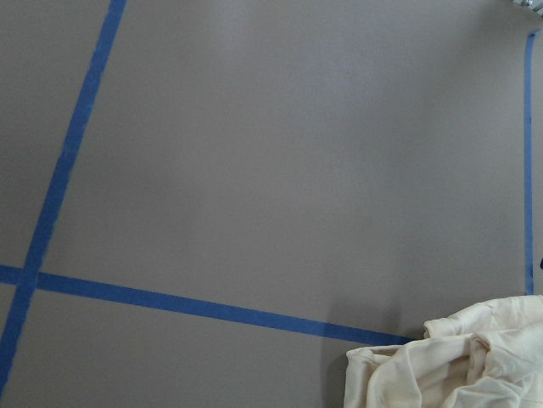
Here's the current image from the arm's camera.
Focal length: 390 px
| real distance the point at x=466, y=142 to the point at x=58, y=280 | 35 centimetres |
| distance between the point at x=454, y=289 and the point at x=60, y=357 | 29 centimetres |
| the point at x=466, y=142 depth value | 36 centimetres |
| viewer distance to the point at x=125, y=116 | 27 centimetres |
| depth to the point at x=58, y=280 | 24 centimetres |
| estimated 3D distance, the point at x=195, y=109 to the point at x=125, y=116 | 5 centimetres |
